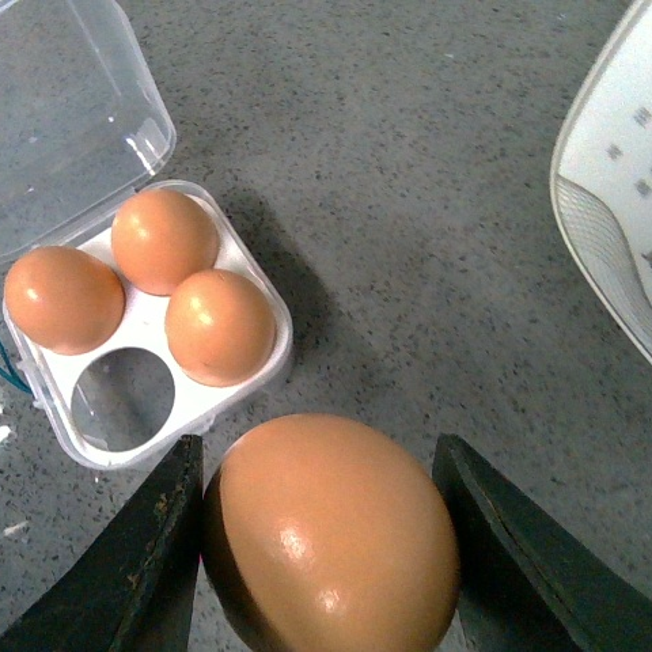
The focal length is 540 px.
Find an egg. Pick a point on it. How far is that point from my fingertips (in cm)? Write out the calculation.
Where the fingertips would meet: pixel (306, 454), depth ≈ 10.0 cm
Egg: pixel (330, 539), depth ≈ 7.8 cm
Forward = object depth − fingertip depth = 7.8 − 10.0 = -2.2 cm
Right of the fingertips ≈ 0.2 cm
Down from the fingertips ≈ 0.7 cm
Straight-line distance = √(forward² + right² + down²) = √((-2.2)² + 0.2² + 0.7²) = 2.3 cm
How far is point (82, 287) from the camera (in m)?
0.20
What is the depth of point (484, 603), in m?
0.08
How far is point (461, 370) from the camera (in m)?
0.23
